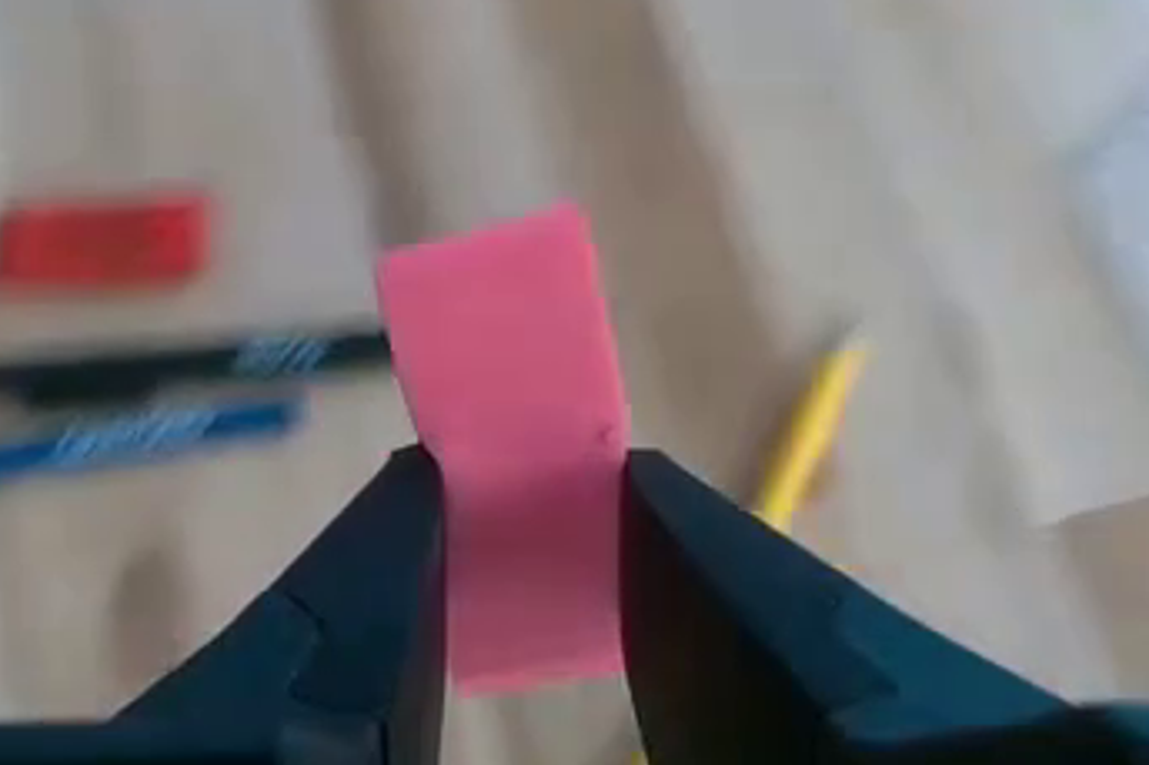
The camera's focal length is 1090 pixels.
### For a two-finger grasp, how wide is the pink eraser (cm)?
1.7 centimeters

### The pink eraser, length end to end (cm)?
4.3 centimeters

